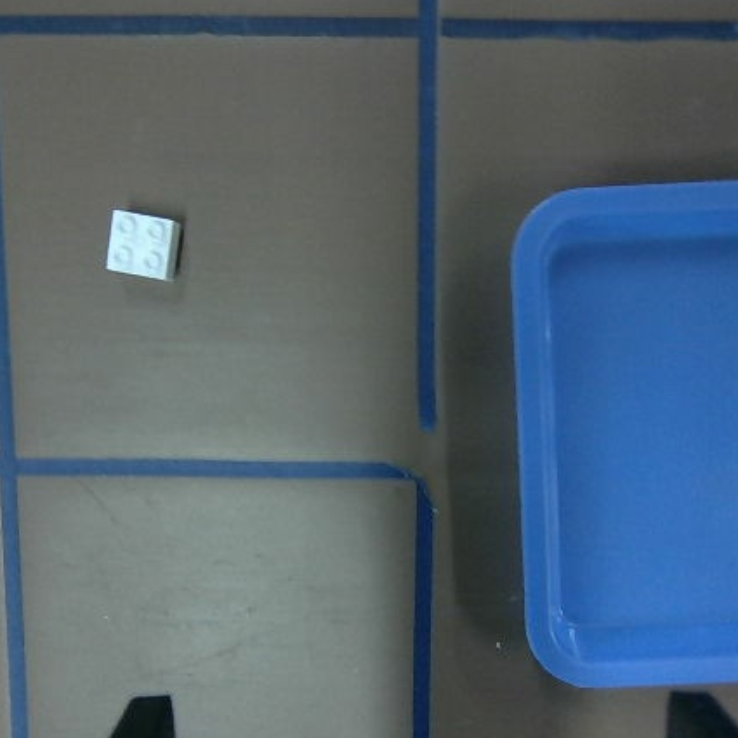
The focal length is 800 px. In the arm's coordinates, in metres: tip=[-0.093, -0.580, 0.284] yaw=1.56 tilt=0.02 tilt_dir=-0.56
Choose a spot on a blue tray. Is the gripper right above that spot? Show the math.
Blue tray: pixel (714, 332)
Going straight down, the gripper lands at: (390, 448)
Error right in the image: about 0.180 m
Error up in the image: about 0.064 m
Image right, in the arm's axes = (cos(yaw), sin(yaw)) = (cos(1.56), sin(1.56)) = (0.011, 1.000)
Image up, in the arm's axes = (-sin(yaw), cos(yaw)) = (-1.000, 0.011)
Move = error right * image right + error up * image up = 0.180 * (0.011, 1.000) + 0.064 * (-1.000, 0.011) = (-0.062, 0.181) m
Target = tip + move = (-0.093, -0.580) + (-0.062, 0.181) = (-0.155, -0.399) m
Distance to move = sqrt((-0.062)^2 + 0.181^2) = 0.191 m
Lined up (within 0.02 m)? 0.191 >= 0.02, so no
